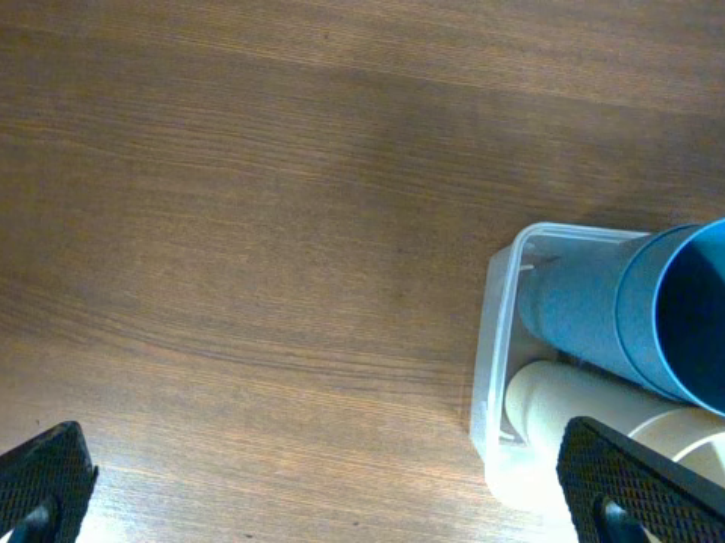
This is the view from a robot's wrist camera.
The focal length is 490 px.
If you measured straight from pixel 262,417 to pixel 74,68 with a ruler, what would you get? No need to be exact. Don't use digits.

thirty-five centimetres

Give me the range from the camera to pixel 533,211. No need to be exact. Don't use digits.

forty-three centimetres

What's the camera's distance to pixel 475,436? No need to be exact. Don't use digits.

forty-one centimetres

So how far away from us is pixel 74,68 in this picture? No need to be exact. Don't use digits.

forty-two centimetres

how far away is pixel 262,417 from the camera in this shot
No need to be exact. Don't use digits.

forty-one centimetres

